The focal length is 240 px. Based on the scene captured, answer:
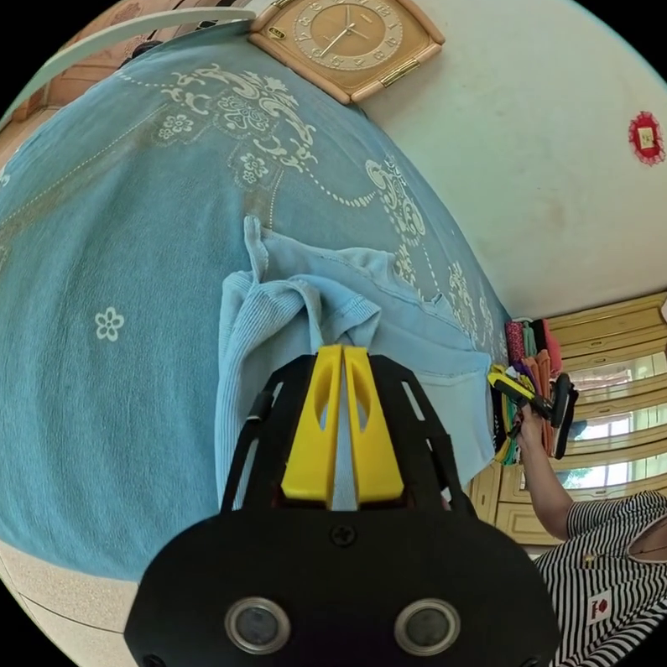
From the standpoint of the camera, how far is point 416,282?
49.9 cm

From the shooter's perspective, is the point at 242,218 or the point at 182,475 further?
the point at 242,218

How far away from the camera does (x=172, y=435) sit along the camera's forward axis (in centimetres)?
14.1

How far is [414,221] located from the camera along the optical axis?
586mm

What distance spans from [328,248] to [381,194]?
0.289 meters

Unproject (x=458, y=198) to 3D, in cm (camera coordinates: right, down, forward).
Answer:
(53.4, -60.3, 85.3)

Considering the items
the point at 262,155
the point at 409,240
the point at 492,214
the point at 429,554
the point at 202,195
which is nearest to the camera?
the point at 429,554

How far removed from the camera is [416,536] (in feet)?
0.133

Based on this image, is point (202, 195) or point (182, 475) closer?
point (182, 475)

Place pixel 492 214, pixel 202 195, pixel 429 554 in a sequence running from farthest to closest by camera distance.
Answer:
pixel 492 214 → pixel 202 195 → pixel 429 554

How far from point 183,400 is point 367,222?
1.317 feet

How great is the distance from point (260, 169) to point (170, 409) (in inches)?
11.68

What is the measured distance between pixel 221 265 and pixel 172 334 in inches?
3.12

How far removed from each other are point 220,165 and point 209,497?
0.335 metres

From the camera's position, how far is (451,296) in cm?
66.7

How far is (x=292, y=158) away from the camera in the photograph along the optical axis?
0.308 meters

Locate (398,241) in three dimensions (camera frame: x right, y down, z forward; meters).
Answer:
(0.141, -0.204, 0.485)

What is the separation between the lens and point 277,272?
23.5 cm

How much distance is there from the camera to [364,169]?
462 mm

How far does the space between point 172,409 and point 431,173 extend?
106.6 centimetres

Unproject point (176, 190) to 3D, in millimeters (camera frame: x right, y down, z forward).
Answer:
(-154, -145, 180)

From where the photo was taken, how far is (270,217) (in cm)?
25.8

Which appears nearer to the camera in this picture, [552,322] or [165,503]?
[165,503]
